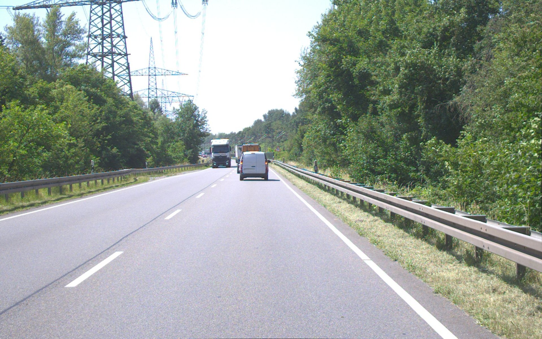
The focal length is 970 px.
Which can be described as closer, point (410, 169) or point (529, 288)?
point (529, 288)

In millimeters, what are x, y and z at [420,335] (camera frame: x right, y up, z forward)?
(1294, -1435, 8276)

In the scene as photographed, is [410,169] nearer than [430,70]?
No

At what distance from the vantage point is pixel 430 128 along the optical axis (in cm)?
3659

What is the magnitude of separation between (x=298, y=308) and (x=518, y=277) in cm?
273

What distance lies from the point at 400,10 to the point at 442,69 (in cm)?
2069

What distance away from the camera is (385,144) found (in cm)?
4385

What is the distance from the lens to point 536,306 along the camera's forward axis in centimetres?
907

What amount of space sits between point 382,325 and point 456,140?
28.3m

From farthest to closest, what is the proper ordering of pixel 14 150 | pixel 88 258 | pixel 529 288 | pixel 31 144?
pixel 31 144, pixel 14 150, pixel 88 258, pixel 529 288

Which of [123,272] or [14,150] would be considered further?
[14,150]

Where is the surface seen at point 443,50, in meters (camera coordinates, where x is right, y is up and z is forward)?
(6.42, 4.23, 35.67)

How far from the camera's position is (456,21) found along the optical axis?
35478 mm

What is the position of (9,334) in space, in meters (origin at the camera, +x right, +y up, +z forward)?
(-2.18, -1.40, 8.14)

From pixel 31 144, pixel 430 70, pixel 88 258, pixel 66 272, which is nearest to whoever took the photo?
pixel 66 272

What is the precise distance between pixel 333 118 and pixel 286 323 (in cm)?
7013

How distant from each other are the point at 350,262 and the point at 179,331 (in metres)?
5.69

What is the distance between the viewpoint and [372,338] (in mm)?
8101

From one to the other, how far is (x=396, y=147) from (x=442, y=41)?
6.34m

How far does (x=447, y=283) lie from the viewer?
11110 mm

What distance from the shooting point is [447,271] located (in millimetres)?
12061

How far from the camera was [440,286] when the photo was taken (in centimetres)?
1109

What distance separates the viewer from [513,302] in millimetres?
9324
